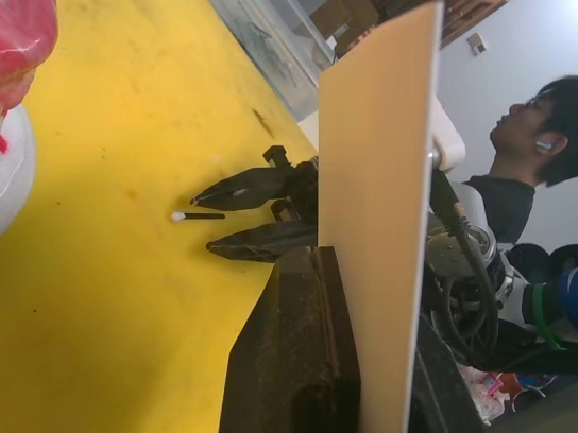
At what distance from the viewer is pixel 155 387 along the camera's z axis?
5.89 inches

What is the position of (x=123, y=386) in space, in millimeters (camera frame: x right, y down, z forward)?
(-56, 58, 139)

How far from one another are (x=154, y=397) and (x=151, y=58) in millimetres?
215

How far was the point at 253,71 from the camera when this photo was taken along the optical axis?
1.429ft

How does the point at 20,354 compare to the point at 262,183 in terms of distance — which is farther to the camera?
the point at 262,183

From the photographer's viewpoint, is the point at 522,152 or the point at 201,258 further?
the point at 522,152

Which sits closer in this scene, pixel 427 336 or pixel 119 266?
pixel 427 336

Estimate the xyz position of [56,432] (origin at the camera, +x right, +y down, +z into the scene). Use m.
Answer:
(-0.066, 0.061, 0.115)

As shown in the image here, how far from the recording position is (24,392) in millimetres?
115

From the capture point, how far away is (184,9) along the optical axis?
1.207 feet

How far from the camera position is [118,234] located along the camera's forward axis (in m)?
0.176

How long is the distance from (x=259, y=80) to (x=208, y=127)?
0.172 metres

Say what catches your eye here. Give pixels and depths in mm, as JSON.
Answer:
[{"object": "match", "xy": [201, 215], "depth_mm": 222}, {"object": "person", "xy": [544, 140], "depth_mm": 907}]

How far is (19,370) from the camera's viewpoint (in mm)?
116

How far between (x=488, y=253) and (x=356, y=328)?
270 mm

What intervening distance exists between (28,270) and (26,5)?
80 millimetres

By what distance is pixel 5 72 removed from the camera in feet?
0.302

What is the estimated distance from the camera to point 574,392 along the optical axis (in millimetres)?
259
